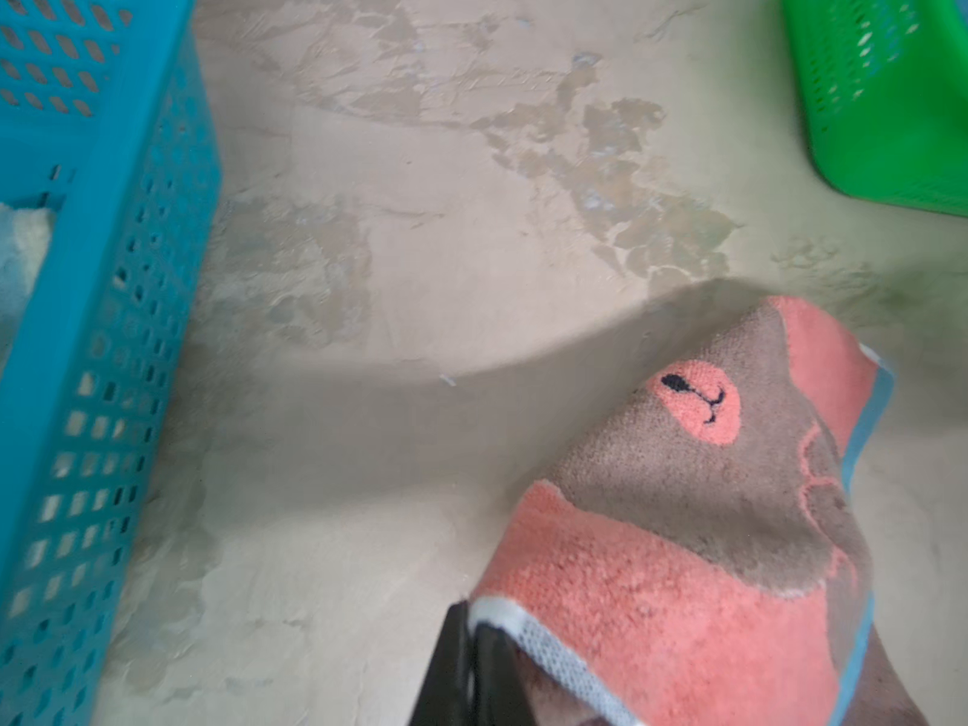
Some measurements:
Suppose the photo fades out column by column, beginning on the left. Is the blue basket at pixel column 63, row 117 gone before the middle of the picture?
yes
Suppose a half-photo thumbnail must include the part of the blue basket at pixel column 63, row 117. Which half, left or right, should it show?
left
